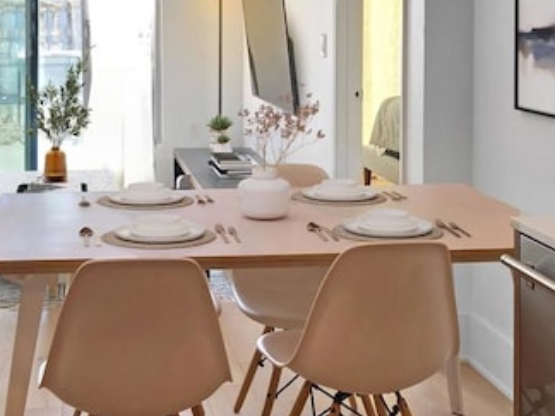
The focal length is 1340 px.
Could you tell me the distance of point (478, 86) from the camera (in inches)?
193

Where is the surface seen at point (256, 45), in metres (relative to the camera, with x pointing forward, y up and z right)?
(8.28, 1.00, -0.13)

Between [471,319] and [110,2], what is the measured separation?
5466mm

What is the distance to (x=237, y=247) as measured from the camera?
3.14 m

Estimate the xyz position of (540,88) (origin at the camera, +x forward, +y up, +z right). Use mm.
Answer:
(4274, 385, 844)

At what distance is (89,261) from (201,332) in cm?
29

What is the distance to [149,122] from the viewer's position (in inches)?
392

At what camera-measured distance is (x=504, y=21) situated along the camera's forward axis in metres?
4.63

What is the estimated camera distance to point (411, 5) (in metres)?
5.01

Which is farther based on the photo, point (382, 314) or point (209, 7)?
point (209, 7)

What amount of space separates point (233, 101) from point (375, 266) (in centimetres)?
710

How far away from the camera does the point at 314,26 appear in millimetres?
6763

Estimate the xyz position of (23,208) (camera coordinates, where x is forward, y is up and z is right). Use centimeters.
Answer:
(375, 0, -70)

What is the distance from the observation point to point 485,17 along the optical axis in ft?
15.8

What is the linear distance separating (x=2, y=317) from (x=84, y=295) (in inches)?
125

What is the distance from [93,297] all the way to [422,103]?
2.30 meters

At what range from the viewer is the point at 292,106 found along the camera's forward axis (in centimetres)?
721

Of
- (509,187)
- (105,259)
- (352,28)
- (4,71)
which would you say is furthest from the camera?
(4,71)

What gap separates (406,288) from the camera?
307 centimetres

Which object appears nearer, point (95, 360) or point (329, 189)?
point (95, 360)

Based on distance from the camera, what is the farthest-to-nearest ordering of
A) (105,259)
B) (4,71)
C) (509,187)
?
(4,71) > (509,187) > (105,259)

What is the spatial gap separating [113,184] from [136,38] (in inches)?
85.5

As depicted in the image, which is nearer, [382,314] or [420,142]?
[382,314]
